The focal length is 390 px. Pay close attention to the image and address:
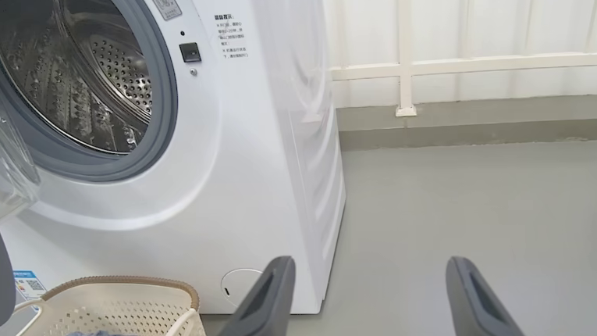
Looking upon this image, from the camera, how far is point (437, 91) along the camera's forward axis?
1384 mm

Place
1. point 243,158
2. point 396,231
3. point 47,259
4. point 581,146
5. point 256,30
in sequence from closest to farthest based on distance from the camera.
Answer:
point 256,30 → point 243,158 → point 47,259 → point 396,231 → point 581,146

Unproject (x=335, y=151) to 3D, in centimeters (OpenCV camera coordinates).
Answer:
(8.1, -3.5, 85.4)

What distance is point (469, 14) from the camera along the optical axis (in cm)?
116.9

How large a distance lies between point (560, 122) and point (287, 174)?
101.0cm

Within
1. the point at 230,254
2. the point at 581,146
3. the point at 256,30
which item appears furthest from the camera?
the point at 581,146

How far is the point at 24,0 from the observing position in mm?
675

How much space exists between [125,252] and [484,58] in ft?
3.634

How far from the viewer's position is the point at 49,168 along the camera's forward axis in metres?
0.625

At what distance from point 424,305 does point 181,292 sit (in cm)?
40.5

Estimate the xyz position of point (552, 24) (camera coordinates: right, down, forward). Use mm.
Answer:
(769, -442, 1112)

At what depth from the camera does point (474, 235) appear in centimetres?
79.0

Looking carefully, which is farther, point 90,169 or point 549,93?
point 549,93

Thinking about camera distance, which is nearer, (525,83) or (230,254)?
(230,254)

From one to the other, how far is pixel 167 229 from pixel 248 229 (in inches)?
5.08

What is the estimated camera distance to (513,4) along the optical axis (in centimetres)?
112.5

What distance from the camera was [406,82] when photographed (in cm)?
126.3

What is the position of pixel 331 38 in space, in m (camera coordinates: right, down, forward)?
(0.110, -0.421, 1.305)

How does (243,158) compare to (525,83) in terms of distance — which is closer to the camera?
(243,158)

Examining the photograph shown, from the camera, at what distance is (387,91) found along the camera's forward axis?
1.376 meters

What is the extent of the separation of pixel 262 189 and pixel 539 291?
0.513m

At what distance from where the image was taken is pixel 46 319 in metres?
0.644

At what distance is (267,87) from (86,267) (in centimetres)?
47.5
